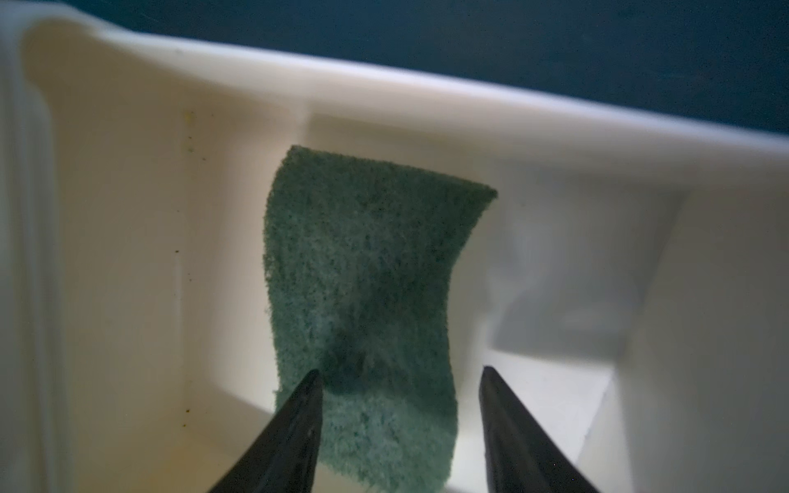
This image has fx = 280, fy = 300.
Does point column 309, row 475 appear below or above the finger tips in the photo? below
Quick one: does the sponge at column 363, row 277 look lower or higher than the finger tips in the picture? higher
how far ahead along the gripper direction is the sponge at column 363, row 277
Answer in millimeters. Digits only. 16
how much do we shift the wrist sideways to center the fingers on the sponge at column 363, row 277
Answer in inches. 0.4 to the left
